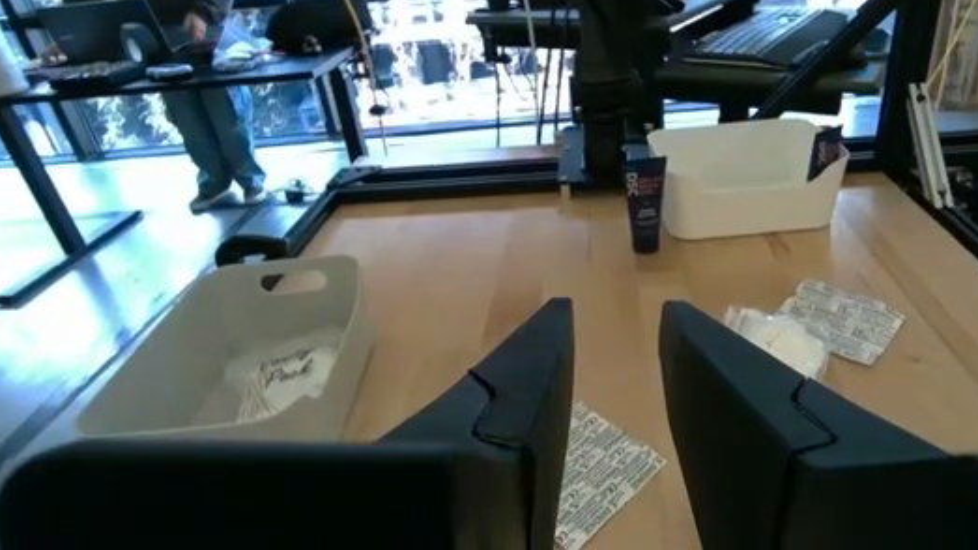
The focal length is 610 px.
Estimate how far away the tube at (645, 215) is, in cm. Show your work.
Physical span ≈ 10.1 cm
Endpoints: (645, 159), (645, 253)
Span in pixels = 253 - 159 = 94 px
Depth = focal length * physical span / span in pixels = 610 * 10.1 / 94 = 65.5 cm
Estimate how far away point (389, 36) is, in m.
3.168
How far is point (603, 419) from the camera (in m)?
0.437
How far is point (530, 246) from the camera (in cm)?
67.2
